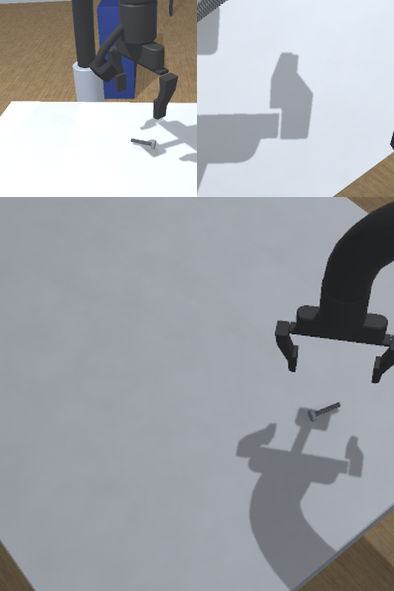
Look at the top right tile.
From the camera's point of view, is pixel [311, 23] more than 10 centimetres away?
yes
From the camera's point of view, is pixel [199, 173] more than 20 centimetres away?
yes
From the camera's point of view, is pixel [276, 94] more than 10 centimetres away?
yes
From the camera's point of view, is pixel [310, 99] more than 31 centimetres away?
no
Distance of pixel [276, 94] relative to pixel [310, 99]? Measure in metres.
roughly 0.022 metres
